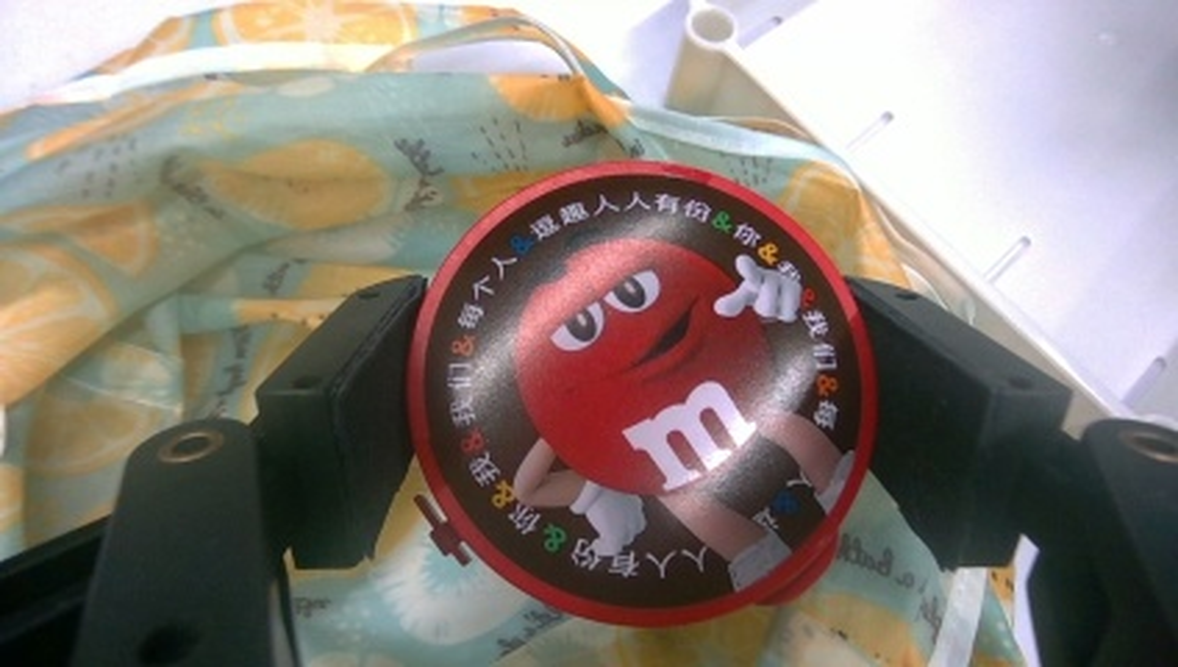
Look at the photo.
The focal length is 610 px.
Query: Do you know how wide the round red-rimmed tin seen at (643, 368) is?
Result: 0.068 m
